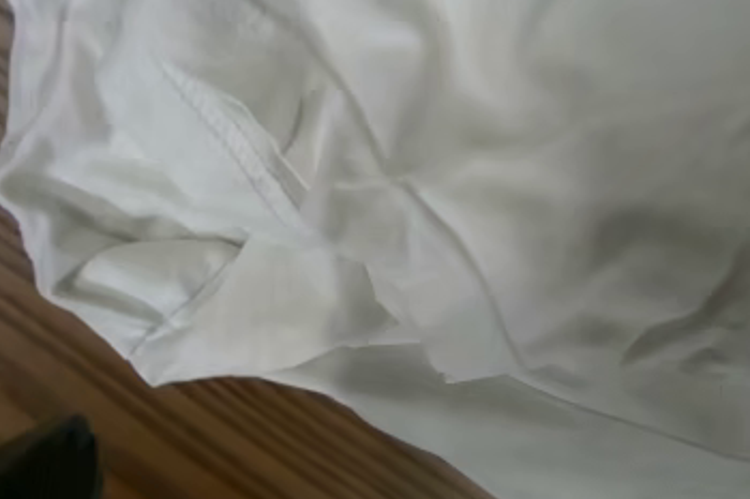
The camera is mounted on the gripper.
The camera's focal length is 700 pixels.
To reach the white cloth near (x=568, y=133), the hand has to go right.
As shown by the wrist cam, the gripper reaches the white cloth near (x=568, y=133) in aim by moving up.
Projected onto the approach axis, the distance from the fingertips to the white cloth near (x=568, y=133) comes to 9.4 cm.
